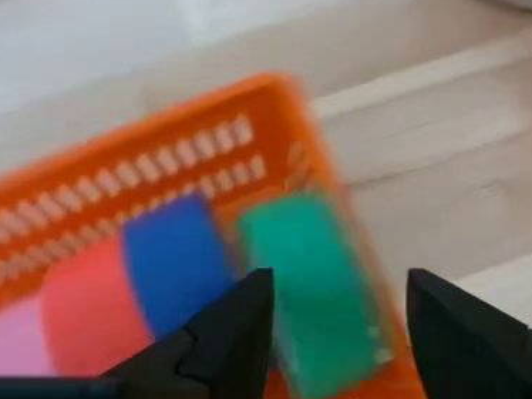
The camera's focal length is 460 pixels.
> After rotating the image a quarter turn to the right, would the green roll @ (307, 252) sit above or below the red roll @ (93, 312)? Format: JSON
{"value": "below"}
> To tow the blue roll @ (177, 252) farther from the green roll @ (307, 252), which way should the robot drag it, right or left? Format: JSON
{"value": "left"}
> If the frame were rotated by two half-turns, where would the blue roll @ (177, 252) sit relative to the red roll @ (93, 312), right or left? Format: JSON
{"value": "right"}
